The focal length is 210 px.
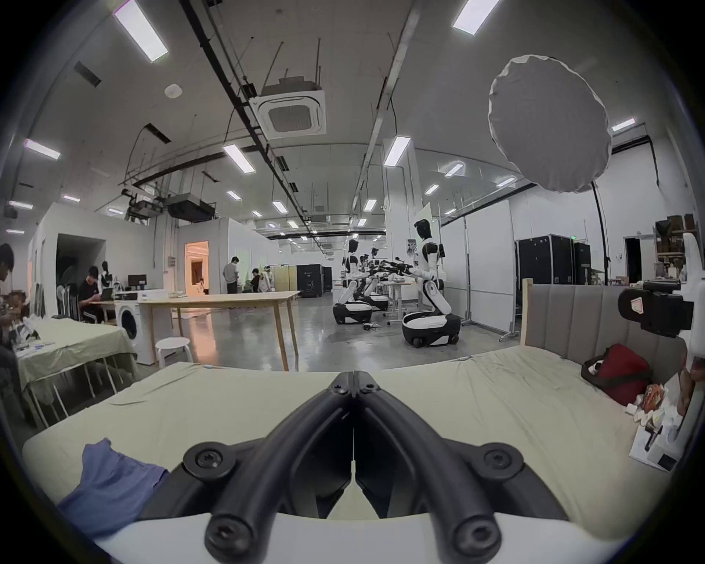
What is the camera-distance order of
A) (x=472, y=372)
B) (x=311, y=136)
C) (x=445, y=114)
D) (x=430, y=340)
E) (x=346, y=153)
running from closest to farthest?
(x=472, y=372)
(x=430, y=340)
(x=445, y=114)
(x=311, y=136)
(x=346, y=153)

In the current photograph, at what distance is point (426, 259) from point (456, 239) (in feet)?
4.880

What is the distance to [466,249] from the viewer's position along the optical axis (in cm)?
306.6

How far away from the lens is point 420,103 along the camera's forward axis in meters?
3.707

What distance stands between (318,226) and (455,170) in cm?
581.0

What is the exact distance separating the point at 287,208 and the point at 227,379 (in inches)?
303.84

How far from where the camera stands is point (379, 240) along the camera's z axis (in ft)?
25.690

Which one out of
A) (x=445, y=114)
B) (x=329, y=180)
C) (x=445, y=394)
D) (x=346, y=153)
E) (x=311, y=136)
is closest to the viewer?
(x=445, y=394)

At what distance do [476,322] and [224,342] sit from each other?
13.072 ft

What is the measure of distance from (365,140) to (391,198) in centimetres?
203.3

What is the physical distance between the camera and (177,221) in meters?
5.586

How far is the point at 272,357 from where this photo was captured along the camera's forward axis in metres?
2.294

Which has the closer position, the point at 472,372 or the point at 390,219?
the point at 472,372

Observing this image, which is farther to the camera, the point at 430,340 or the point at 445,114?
the point at 445,114

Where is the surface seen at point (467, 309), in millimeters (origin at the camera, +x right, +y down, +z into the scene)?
(1894, 443, 3107)

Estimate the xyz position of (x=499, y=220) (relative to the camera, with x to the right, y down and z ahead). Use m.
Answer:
(1.932, -0.815, 2.241)

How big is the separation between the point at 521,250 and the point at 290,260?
715.0 centimetres

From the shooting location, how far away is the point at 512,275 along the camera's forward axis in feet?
6.903

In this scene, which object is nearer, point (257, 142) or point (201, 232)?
point (257, 142)

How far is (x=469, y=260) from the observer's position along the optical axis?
3.010 meters

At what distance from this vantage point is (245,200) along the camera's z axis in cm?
717.2

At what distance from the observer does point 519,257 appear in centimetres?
346.6

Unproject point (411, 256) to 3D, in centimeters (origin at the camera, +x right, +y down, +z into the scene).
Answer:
(164.7, -72.7, 571.6)
